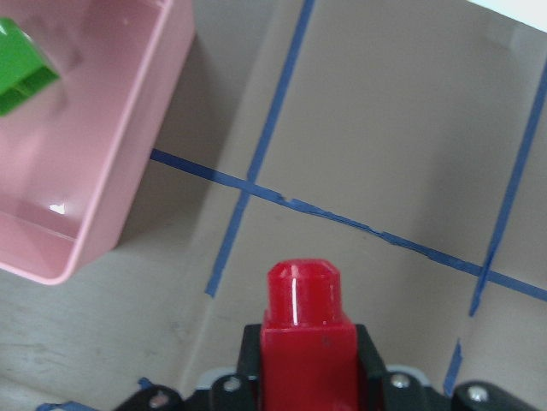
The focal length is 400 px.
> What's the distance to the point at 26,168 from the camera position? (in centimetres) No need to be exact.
35 centimetres
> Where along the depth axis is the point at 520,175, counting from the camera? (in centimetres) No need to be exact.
37 centimetres
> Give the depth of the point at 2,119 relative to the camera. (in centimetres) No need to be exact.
35 centimetres
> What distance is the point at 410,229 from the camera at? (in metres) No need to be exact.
0.37 metres
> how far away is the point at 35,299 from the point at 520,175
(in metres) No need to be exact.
0.46 metres
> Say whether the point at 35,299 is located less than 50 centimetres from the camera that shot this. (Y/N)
Y
